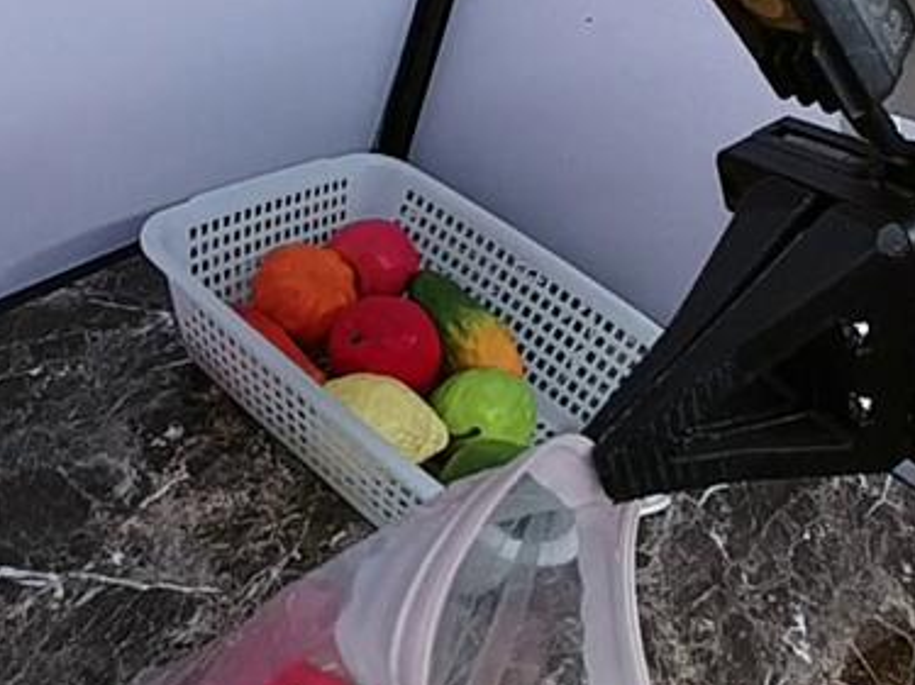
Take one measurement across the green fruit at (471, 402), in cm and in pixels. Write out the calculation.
Physical span ≈ 6.9 cm
Endpoints: (432, 398), (534, 410)
Span in pixels = √((534 - 432)² + (410 - 398)²) = 103 px
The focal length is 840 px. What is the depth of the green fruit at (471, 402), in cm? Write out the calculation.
Distance from the camera = focal length × physical span / span in pixels = 840 × 6.9 / 103 = 56.3 cm
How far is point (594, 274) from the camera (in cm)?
91.4
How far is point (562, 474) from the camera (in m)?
0.170
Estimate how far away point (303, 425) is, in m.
0.491
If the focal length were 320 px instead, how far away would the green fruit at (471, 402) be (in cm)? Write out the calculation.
Distance from the camera = focal length × physical span / span in pixels = 320 × 6.9 / 103 = 21.4 cm
